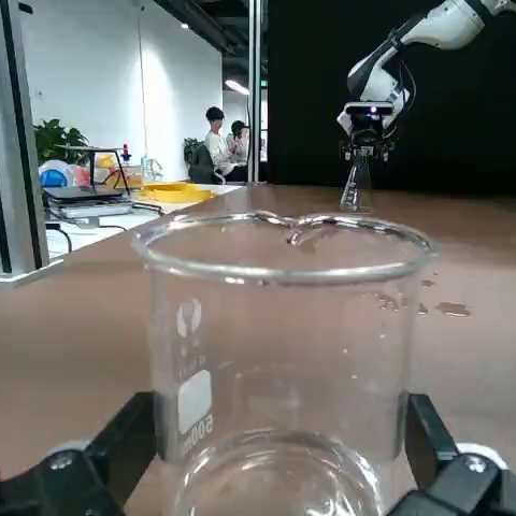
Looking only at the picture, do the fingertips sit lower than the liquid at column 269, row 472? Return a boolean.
False

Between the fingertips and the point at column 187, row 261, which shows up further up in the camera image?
The point at column 187, row 261

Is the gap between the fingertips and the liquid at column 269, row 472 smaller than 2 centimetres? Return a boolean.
False

